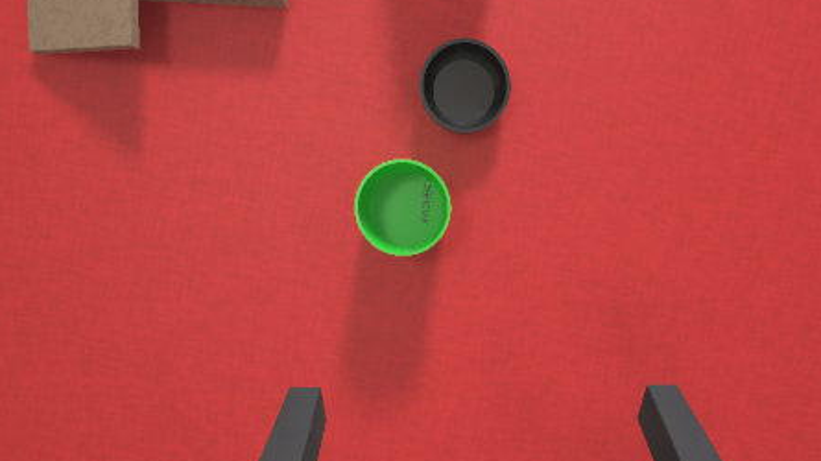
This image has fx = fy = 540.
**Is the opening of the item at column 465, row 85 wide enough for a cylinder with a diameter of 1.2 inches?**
yes

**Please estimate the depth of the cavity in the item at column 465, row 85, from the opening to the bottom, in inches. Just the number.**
0.6

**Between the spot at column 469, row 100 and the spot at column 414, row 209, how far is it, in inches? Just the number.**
3.2

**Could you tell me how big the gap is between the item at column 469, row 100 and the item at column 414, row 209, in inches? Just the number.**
1.2

